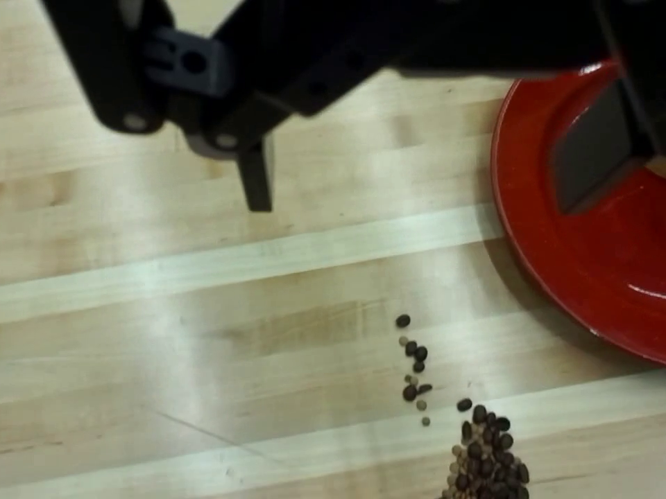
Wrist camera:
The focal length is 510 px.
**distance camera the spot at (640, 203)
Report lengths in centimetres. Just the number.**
30.0

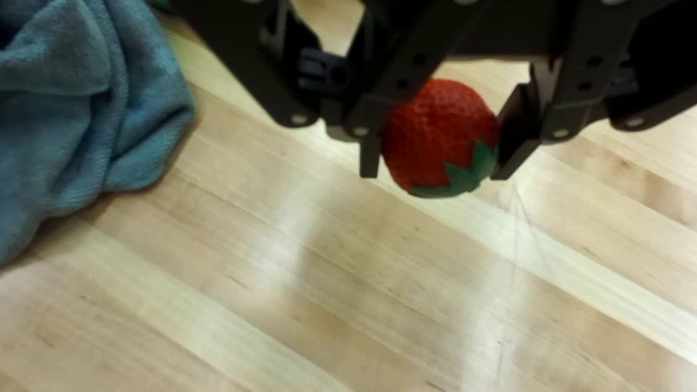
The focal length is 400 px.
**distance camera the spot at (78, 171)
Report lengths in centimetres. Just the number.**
21.1

